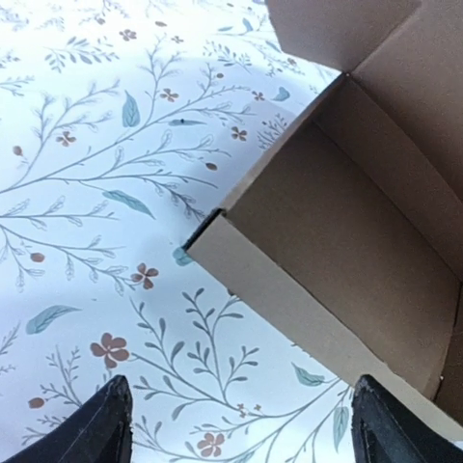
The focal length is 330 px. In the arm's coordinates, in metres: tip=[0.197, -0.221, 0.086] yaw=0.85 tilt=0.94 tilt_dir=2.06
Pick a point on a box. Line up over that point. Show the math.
Box: pixel (381, 231)
Where the gripper would land: (175, 382)
Error right in the picture ≈ 0.176 m
Error up in the picture ≈ 0.120 m
Picture right, in the arm's axes = (cos(yaw), sin(yaw)) = (cos(0.85), sin(0.85)) = (0.660, 0.751)
Picture up, in the arm's axes = (-sin(yaw), cos(yaw)) = (-0.751, 0.660)
Move = error right × picture right + error up × picture up = 0.176 × (0.660, 0.751) + 0.120 × (-0.751, 0.660) = (0.026, 0.211) m
Target = tip + move = (0.197, -0.221) + (0.026, 0.211) = (0.223, -0.010) m
Distance to move = √(0.026² + 0.211²) = 0.213 m
Lined up to begin with (within 0.02 m)? 0.213 ≥ 0.02, so no
